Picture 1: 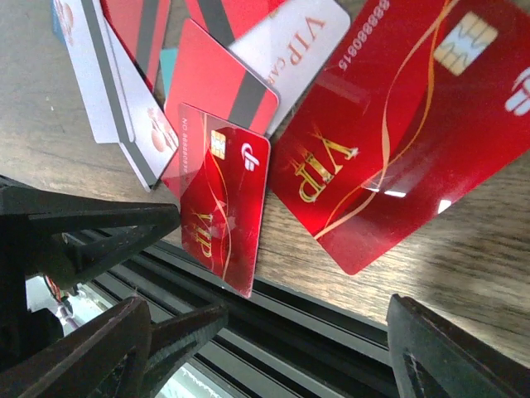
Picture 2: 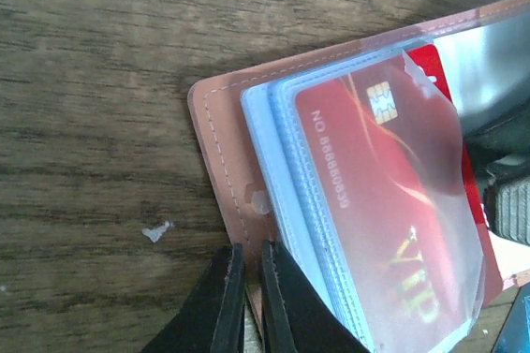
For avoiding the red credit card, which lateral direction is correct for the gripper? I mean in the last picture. left
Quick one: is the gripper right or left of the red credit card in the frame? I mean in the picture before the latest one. left
